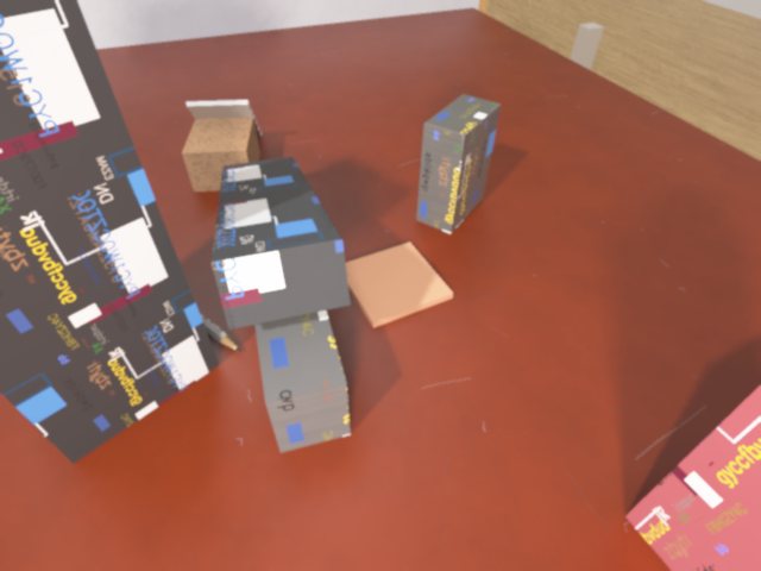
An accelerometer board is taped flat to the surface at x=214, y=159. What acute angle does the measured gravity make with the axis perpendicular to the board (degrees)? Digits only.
90

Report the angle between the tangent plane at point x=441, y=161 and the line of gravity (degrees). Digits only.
0

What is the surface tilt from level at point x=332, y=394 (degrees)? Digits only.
90

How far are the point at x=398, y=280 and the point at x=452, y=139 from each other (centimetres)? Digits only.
12.5

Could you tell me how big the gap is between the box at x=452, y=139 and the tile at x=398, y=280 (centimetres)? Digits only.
3.8

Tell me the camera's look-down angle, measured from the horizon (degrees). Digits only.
45

